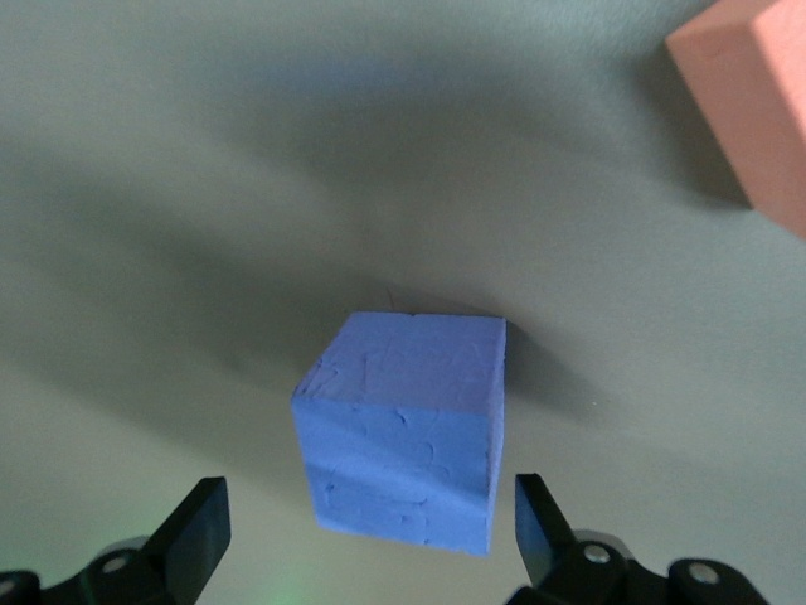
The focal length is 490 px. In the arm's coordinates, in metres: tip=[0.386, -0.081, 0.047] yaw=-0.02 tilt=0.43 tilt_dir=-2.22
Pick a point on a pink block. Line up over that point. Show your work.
Pink block: pixel (739, 53)
Where the gripper would land: (373, 482)
Error right in the image ≈ 0.078 m
Error up in the image ≈ 0.128 m
Image right, in the arm's axes = (cos(yaw), sin(yaw)) = (cos(-0.02), sin(-0.02)) = (1.000, -0.020)
Image up, in the arm's axes = (-sin(yaw), cos(yaw)) = (0.020, 1.000)
Move = error right × image right + error up × image up = 0.078 × (1.000, -0.020) + 0.128 × (0.020, 1.000) = (0.081, 0.126) m
Goal = tip + move = (0.386, -0.081) + (0.081, 0.126) = (0.467, 0.045) m
Distance to move = √(0.081² + 0.126²) = 0.150 m
Lined up before moving (within 0.02 m)? 0.150 ≥ 0.02, so no
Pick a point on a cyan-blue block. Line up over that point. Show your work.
Cyan-blue block: pixel (398, 409)
Where the gripper would land: (373, 482)
Error right in the image ≈ 0.010 m
Error up in the image ≈ 0.035 m
Image right, in the arm's axes = (cos(yaw), sin(yaw)) = (cos(-0.02), sin(-0.02)) = (1.000, -0.020)
Image up, in the arm's axes = (-sin(yaw), cos(yaw)) = (0.020, 1.000)
Move = error right × image right + error up × image up = 0.010 × (1.000, -0.020) + 0.035 × (0.020, 1.000) = (0.011, 0.035) m
Goal = tip + move = (0.386, -0.081) + (0.011, 0.035) = (0.397, -0.046) m
Distance to move = √(0.011² + 0.035²) = 0.037 m
Lined up before moving (within 0.02 m)? 0.037 ≥ 0.02, so no
